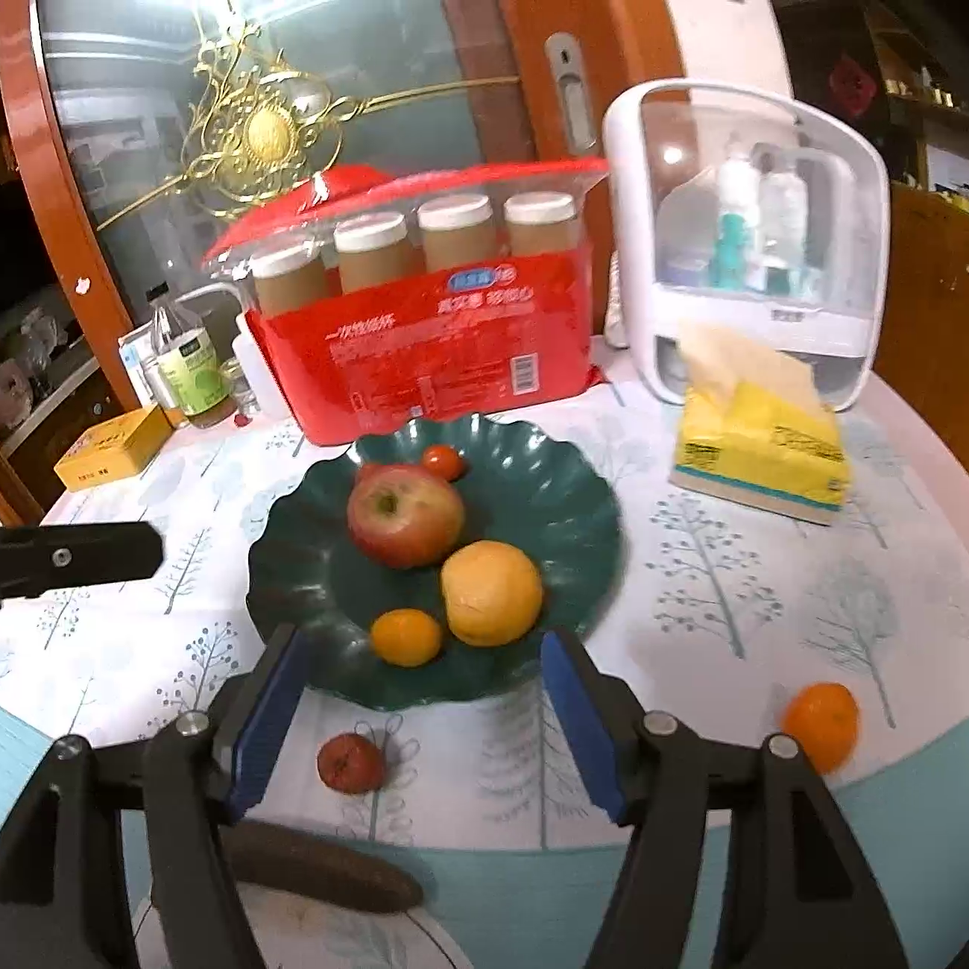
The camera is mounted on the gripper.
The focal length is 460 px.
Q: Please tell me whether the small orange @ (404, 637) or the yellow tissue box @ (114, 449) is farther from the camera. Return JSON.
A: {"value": "yellow tissue box"}
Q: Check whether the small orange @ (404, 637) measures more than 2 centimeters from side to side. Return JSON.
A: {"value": true}
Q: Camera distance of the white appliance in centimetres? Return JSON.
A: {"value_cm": 27.9}
